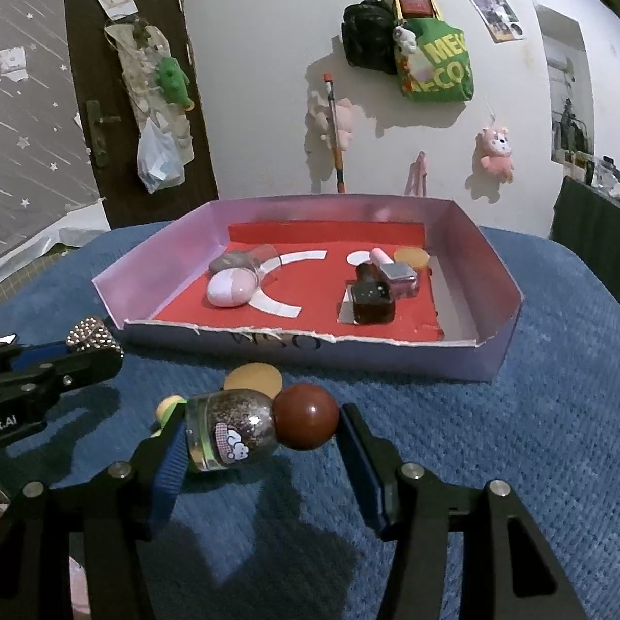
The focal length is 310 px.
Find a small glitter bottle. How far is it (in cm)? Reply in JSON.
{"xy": [231, 431], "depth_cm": 10.1}
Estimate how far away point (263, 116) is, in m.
1.260
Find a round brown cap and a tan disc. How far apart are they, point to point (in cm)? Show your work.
Round brown cap: pixel (308, 416), depth ≈ 10.3 cm
Tan disc: pixel (253, 380), depth ≈ 19.6 cm
Gap in the image plane ≈ 2.2 cm
Depth gap = 19.6 - 10.3 = 9.3 cm
Total distance = √(gap in the image plane² + depth gap²) = √(2.2² + 9.3²) = 9.6 cm
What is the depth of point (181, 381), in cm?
22.6
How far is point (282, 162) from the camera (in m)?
1.391
